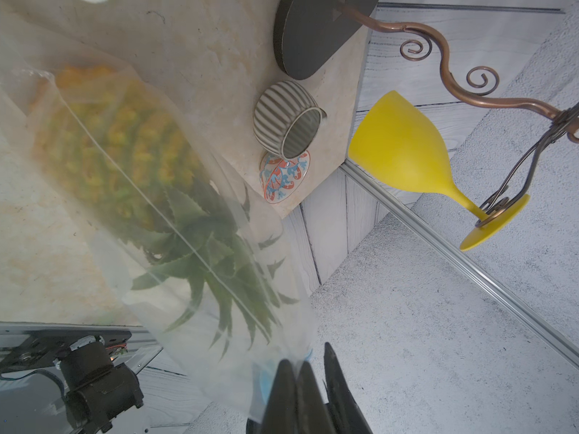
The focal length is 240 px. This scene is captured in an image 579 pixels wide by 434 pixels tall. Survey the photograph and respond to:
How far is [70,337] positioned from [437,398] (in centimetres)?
85.0

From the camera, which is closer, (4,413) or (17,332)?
(17,332)

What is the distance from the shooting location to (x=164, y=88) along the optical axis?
10.65 inches

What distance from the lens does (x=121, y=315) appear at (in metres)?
0.473

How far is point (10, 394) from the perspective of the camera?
0.376m

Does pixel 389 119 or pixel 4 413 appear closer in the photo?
pixel 389 119

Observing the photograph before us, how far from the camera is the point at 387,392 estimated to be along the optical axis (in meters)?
0.656

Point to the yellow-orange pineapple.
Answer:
(111,150)

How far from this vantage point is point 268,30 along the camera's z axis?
1.045ft

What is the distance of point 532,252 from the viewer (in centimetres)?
57.8

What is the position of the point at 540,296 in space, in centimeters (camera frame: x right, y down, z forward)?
(65.5, 19.3, 62.8)

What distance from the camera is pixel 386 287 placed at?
747 mm

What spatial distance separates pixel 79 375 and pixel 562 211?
93.0 cm

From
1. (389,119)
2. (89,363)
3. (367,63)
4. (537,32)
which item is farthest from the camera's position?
(367,63)

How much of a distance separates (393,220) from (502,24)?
507 mm

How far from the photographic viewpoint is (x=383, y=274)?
0.760 metres

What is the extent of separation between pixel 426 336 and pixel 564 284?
0.330m

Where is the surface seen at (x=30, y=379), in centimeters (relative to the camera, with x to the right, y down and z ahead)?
(-43.3, 25.3, 38.7)
